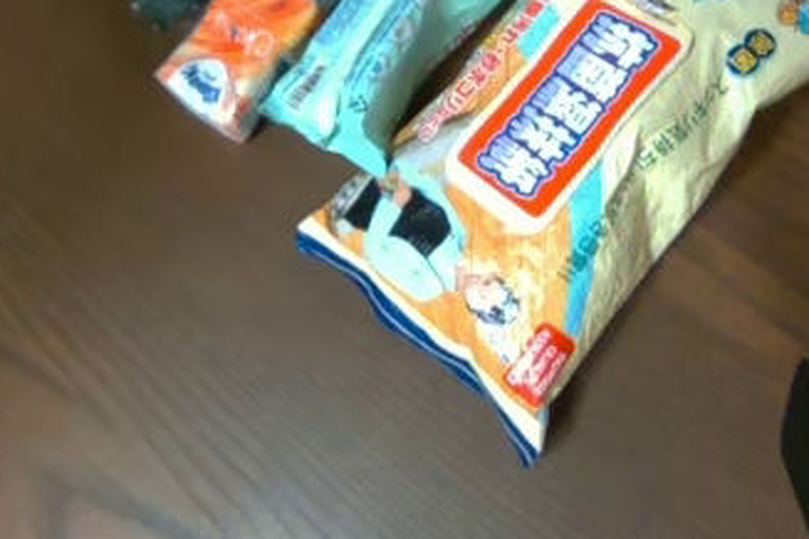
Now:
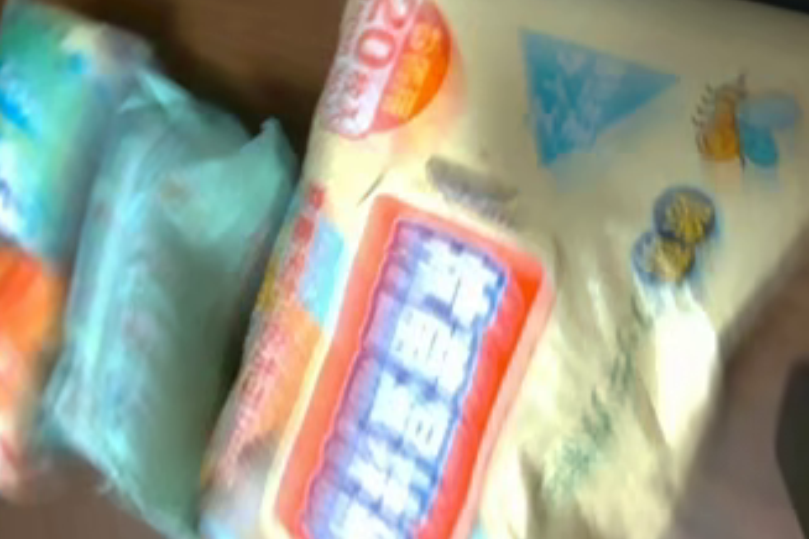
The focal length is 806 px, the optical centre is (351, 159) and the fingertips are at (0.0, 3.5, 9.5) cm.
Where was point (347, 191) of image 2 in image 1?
out of view
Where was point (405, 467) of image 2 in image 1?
[562, 134]
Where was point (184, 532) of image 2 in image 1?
[380, 165]
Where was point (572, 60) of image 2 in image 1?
out of view
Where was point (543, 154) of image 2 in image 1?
out of view
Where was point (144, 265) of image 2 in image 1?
[423, 1]
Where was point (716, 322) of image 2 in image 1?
[757, 101]
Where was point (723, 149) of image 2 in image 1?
[788, 20]
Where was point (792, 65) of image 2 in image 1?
out of view
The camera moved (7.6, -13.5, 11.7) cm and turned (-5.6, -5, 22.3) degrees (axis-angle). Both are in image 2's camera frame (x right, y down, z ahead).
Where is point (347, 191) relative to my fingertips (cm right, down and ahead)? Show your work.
In image 1: out of view, so can't triangulate
Depth ~ 18.2 cm
Right of the camera = (x - centre x) * depth / focal length = (347 - 351) * 18.2 / 806 = -0.1 cm
Down from the camera = (y - centre y) * depth / focal length = (191 - 159) * 18.2 / 806 = 0.7 cm
Offset = (right, down, depth) - fingertips = (-0.1, 0.7, 18.2) - (0.0, 3.5, 9.5) = (-0.1, -2.8, 8.7) cm
Between the fingers? no
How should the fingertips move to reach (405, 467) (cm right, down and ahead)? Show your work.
In image 1: (562, 134)
Lens distortion: small
Corrected for the turn = (562, 134) rotated by (5.6, 5, -22.3) degrees = (599, -41)
Parallax in y = -41 - 467 = -508 px
Pixels from centre = -41 - 159 = -200 px
Depth = (focal length * move down - pixels from centre * move ahead) / parallax = (806 * (-13.5) - (-200) * 11.7) / (-508) = (-10881 - (-2340)) / (-508) = -8541 / (-508) = 16.8 cm
Right of the camera = (x - centre x) * depth / focal length = (405 - 351) * 16.8 / 806 = 1.1 cm
Down from the camera = (y - centre y) * depth / focal length = (467 - 159) * 16.8 / 806 = 6.4 cm
Offset = (right, down, depth) - fingertips = (1.1, 6.4, 16.8) - (0.0, 3.5, 9.5) = (1.1, 2.9, 7.3) cm
Between the fingers? no
